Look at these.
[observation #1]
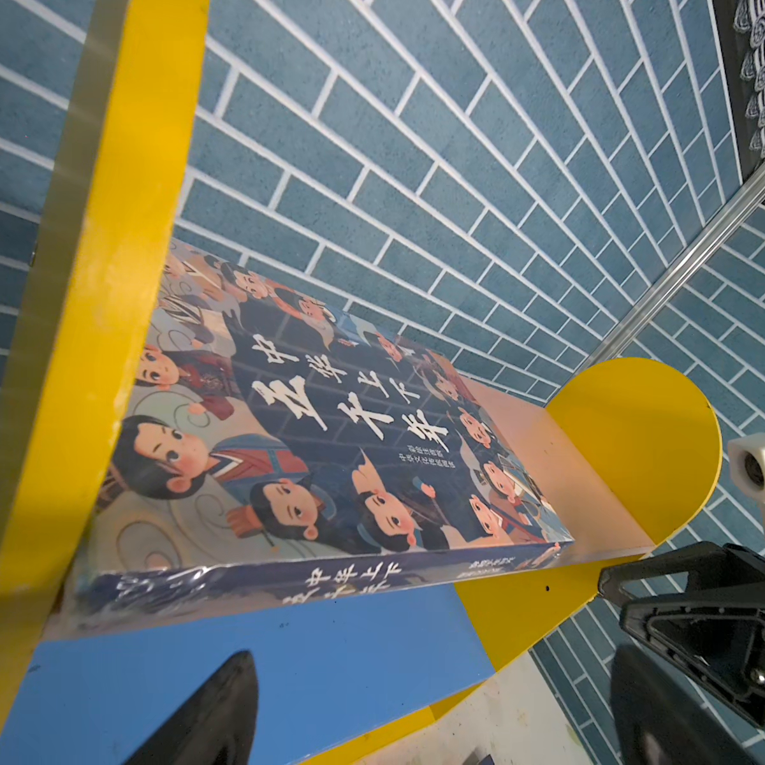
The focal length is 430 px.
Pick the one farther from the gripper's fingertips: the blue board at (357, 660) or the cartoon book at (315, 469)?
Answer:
the blue board
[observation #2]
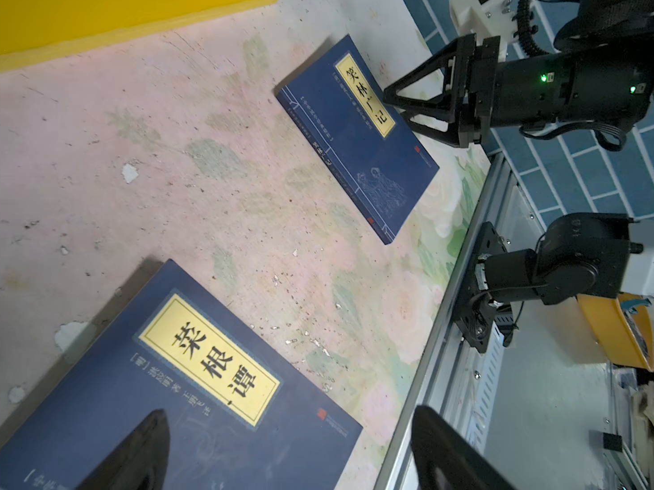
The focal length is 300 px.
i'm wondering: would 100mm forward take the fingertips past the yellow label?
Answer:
yes
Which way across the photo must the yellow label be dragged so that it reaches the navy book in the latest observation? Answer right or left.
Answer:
right
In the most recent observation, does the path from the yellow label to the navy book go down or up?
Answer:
up
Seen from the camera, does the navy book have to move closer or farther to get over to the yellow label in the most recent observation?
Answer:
closer
